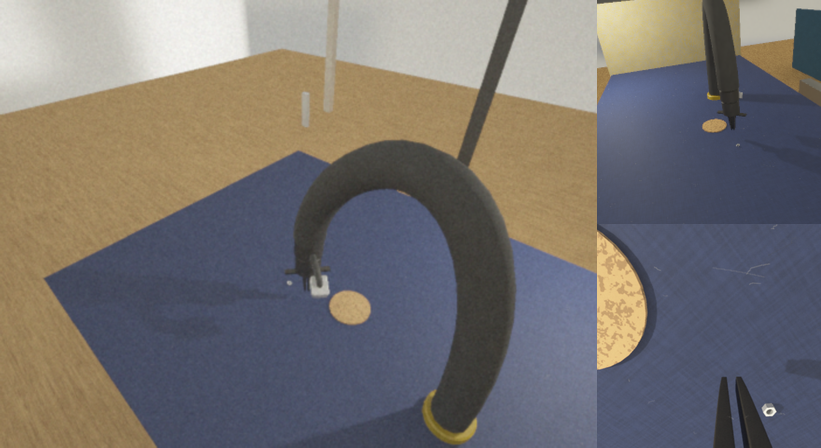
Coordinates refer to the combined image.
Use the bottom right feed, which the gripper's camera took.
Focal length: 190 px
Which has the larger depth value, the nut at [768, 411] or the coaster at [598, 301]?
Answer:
the nut
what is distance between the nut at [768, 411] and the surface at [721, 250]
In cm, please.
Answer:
13 cm
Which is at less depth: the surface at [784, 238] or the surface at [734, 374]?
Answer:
the surface at [784, 238]
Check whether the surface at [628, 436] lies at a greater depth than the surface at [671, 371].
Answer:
yes
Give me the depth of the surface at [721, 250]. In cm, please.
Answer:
11 cm
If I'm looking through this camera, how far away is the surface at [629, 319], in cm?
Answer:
12 cm
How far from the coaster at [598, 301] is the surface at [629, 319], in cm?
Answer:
2 cm
